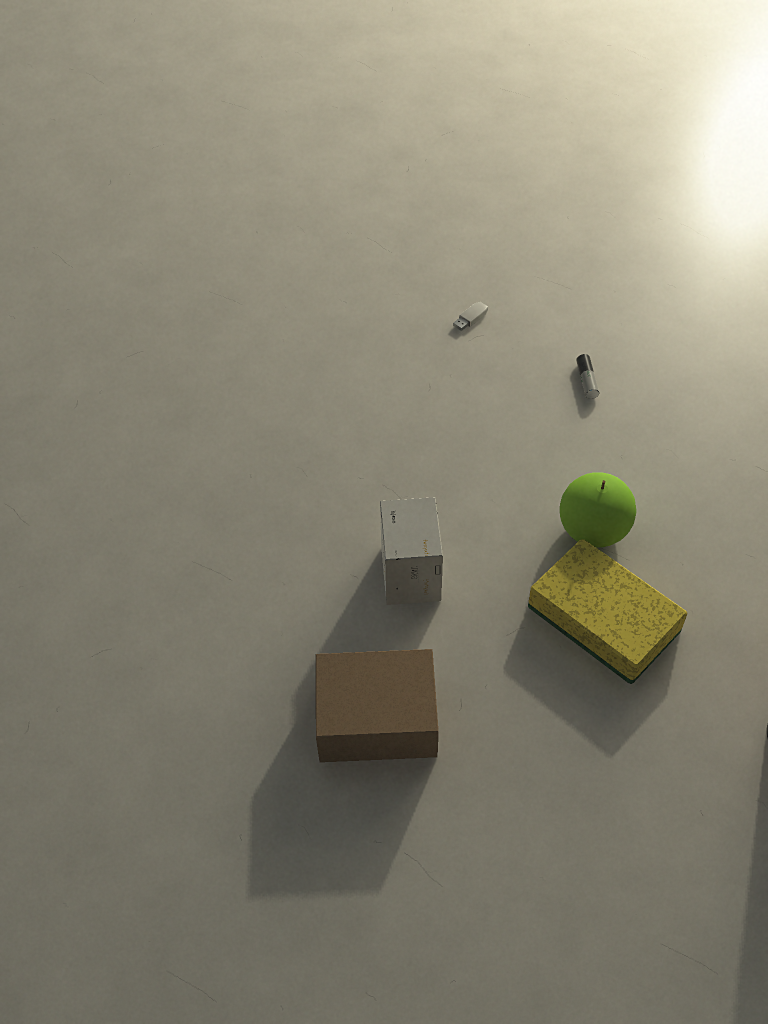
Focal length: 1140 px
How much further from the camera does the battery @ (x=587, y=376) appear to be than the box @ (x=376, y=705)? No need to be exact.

25 cm

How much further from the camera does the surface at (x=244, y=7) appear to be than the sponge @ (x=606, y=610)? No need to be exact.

64 cm

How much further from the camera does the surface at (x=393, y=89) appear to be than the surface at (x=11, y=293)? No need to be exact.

22 cm

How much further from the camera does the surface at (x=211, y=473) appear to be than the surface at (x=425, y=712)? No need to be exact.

21 cm

